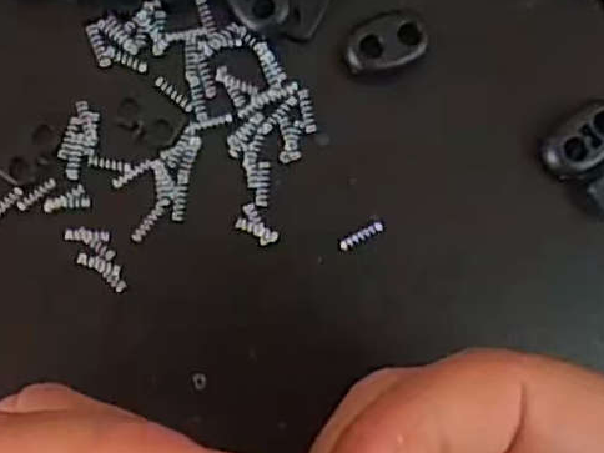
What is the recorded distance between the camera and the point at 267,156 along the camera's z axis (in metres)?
0.21

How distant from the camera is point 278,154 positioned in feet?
0.70

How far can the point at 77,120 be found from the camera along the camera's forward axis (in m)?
0.21

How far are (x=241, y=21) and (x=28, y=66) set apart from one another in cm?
5.6

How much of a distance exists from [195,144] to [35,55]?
4.8 centimetres

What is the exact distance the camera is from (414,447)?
0.12m

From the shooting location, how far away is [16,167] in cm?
20.5

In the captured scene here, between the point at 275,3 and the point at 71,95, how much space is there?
5.6 cm

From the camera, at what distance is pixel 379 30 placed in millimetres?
215

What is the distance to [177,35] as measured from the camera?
21.3 cm

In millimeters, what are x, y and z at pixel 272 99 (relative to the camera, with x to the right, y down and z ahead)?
(-8, -32, 214)

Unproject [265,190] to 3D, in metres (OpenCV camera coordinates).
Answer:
(-0.009, -0.009, 0.212)

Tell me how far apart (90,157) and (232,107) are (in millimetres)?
38

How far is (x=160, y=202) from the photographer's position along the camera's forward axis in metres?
0.21

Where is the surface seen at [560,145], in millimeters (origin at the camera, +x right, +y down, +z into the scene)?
(63, -20, 217)

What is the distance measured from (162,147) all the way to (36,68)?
0.129 ft

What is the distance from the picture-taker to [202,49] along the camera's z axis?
21.4 cm

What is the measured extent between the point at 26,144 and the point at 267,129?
6.1 cm
